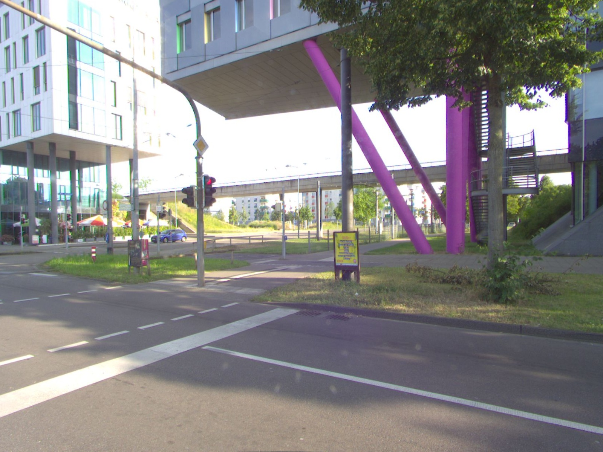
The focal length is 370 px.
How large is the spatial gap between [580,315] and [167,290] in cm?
871

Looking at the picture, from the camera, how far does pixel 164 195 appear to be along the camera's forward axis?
58344 mm

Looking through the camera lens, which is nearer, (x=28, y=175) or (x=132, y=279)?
(x=132, y=279)

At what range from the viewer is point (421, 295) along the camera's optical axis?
27.1 ft

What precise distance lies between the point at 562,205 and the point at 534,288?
80.9ft

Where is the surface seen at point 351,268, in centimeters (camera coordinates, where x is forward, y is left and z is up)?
(993, -131, -110)

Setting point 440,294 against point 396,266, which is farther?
point 396,266

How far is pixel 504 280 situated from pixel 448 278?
2.37 meters

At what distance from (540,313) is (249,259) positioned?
1357 cm

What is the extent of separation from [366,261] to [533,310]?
9788 mm

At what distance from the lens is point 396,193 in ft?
63.7

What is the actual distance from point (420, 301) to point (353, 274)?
2588 millimetres

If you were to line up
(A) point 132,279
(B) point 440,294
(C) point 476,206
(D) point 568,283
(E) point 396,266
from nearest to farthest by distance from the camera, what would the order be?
(B) point 440,294 → (D) point 568,283 → (A) point 132,279 → (E) point 396,266 → (C) point 476,206

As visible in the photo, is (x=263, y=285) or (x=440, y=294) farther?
(x=263, y=285)

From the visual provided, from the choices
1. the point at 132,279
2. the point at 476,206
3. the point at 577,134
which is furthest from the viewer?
the point at 476,206

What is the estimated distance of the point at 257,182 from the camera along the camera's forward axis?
49548 millimetres

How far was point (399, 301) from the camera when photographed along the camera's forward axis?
763cm

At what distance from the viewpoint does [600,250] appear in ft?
50.7

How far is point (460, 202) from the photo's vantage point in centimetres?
1802

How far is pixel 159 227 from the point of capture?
50174 mm

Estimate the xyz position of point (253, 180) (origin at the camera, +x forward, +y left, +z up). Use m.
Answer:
(50.05, 6.52, 5.91)

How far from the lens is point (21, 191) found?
42669 mm

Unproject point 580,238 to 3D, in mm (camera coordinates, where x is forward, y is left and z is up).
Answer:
(15757, -11345, -524)
